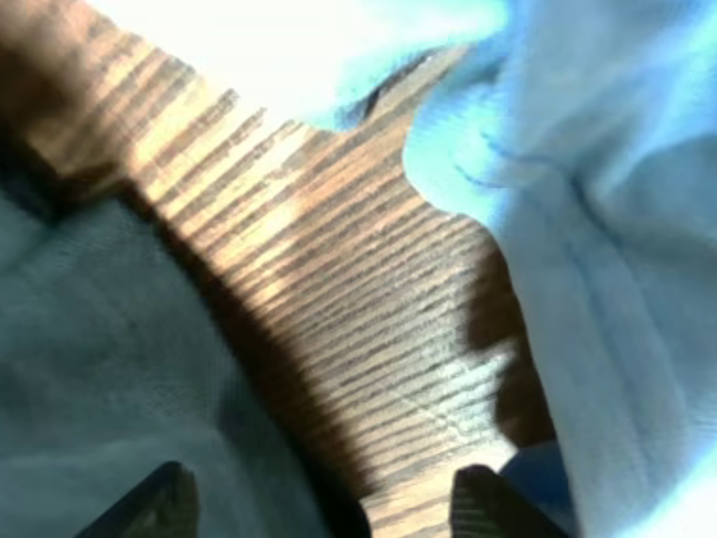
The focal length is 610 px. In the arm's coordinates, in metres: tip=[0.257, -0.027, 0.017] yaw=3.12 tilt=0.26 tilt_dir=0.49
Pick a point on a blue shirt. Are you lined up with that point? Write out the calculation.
Blue shirt: pixel (704, 219)
Where the gripper would land: (355, 378)
Error right in the image: about 0.045 m
Error up in the image: about 0.046 m
Image right, in the arm's axes = (cos(yaw), sin(yaw)) = (cos(3.12), sin(3.12)) = (-1.000, 0.022)
Image up, in the arm's axes = (-sin(yaw), cos(yaw)) = (-0.022, -1.000)
Move = error right * image right + error up * image up = 0.045 * (-1.000, 0.022) + 0.046 * (-0.022, -1.000) = (-0.046, -0.045) m
Target = tip + move = (0.257, -0.027) + (-0.046, -0.045) = (0.211, -0.072) m
Distance to move = sqrt((-0.046)^2 + (-0.045)^2) = 0.064 m
Lined up (within 0.02 m)? 0.064 >= 0.02, so no
